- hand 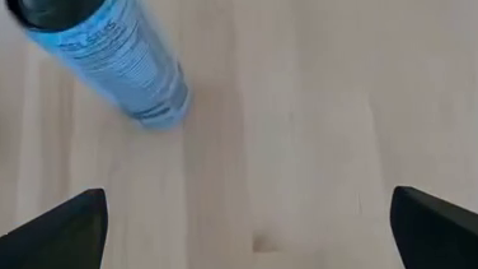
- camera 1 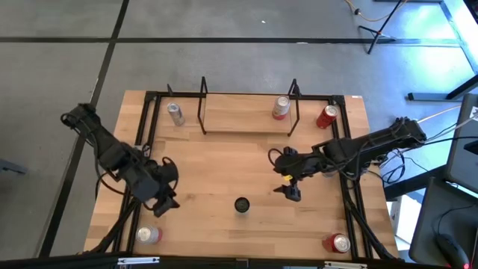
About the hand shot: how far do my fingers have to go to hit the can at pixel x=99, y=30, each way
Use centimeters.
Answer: 6.0 cm to the left, 3.6 cm up and 9.4 cm forward
